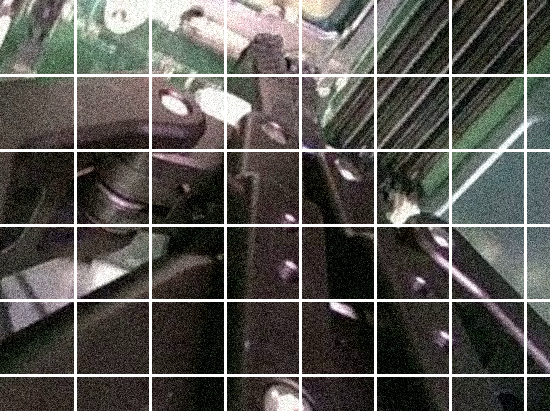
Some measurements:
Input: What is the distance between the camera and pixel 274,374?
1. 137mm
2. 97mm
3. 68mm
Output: 3
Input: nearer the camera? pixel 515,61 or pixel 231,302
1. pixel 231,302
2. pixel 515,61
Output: 1
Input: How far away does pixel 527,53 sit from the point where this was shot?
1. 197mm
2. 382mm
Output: 1
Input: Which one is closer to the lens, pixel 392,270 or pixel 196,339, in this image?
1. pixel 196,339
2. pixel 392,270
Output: 1
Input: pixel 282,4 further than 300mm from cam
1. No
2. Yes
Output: 1
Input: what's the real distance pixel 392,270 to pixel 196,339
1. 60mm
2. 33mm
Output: 2
